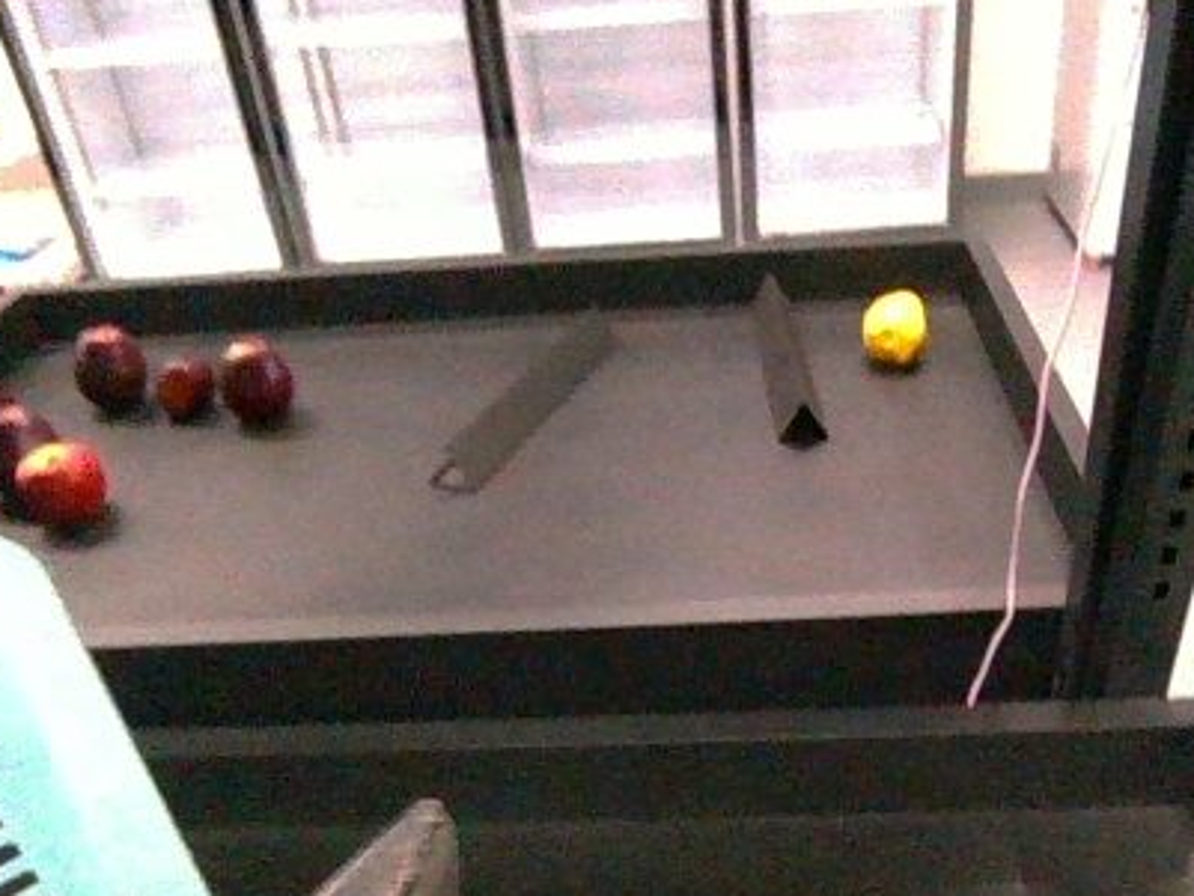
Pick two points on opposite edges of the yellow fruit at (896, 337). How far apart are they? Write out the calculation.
Physical span ≈ 8.8 cm
Endpoints: (896, 290), (896, 370)
Apparent span = 370 - 290 = 80 px
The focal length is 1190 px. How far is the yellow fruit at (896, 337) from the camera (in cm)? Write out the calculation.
Depth = focal length * physical span / apparent span = 1190 * 8.8 / 80 = 130.9 cm
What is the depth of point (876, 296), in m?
1.397
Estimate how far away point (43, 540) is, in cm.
105.6
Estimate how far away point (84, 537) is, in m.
1.058
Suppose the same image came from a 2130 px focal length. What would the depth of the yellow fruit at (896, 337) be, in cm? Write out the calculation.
Depth = focal length * physical span / apparent span = 2130 * 8.8 / 80 = 234.3 cm
